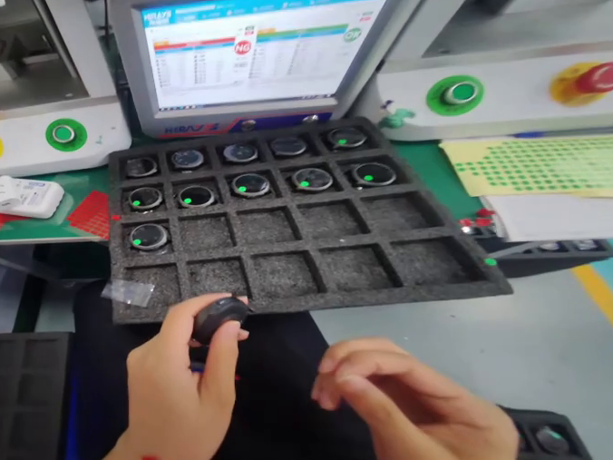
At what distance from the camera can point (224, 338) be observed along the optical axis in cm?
17.2

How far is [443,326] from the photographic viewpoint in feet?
3.750

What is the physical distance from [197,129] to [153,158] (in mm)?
84

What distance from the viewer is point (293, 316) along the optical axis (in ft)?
1.330

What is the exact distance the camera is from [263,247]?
32.4 cm

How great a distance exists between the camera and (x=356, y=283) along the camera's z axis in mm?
345

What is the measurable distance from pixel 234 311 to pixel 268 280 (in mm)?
135

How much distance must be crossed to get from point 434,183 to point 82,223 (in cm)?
44.6

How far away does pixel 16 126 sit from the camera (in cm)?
27.4

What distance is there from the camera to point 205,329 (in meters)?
0.168

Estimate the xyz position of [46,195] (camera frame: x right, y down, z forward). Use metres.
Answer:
(-0.312, -0.063, 0.281)

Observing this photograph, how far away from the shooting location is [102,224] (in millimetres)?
310

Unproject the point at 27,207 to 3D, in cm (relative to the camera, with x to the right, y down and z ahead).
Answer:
(-33.4, -4.3, 26.9)

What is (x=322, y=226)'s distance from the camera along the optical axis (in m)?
0.374

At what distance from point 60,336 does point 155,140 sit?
460mm

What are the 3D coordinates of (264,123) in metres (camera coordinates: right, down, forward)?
(-0.052, -0.195, 0.427)

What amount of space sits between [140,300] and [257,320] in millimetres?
145
